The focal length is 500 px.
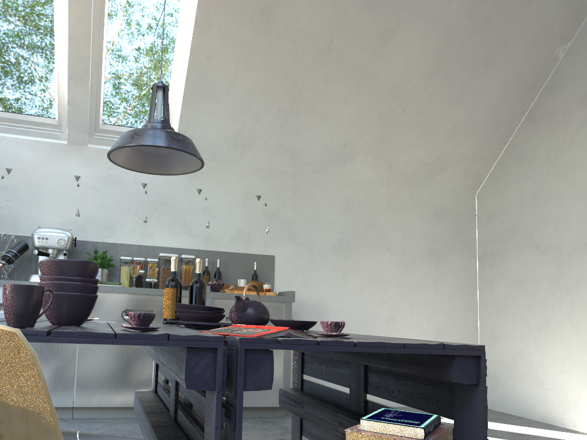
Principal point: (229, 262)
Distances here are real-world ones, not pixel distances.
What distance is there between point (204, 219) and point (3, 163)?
186 centimetres

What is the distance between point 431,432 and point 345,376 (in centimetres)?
120

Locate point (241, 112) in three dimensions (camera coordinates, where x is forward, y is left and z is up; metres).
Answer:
(4.63, -0.11, 1.39)

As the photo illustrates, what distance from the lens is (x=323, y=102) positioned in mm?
4686

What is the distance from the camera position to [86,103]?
172 inches

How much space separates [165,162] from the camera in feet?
7.95

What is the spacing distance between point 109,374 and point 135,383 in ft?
0.71

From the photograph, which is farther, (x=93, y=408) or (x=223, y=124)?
(x=223, y=124)

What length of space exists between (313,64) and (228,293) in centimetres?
216

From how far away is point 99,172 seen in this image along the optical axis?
15.2ft

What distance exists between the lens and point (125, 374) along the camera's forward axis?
4.00m

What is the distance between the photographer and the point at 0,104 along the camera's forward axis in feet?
14.6

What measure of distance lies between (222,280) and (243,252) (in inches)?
14.0

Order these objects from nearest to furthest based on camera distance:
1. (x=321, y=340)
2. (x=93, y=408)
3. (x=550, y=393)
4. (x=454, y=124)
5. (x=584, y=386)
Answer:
(x=321, y=340)
(x=93, y=408)
(x=584, y=386)
(x=550, y=393)
(x=454, y=124)

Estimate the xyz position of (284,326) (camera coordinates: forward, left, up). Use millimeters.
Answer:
(2324, -240, -295)

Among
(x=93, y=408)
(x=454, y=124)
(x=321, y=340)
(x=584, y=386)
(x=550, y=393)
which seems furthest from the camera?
(x=454, y=124)

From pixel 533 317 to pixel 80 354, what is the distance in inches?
166

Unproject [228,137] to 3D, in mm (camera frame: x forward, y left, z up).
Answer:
(4786, 17, 1199)

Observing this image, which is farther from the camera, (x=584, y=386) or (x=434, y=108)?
(x=434, y=108)

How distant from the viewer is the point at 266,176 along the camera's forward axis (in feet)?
16.6

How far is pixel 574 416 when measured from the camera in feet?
14.4

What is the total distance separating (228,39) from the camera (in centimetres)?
418

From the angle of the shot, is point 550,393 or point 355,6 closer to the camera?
point 355,6
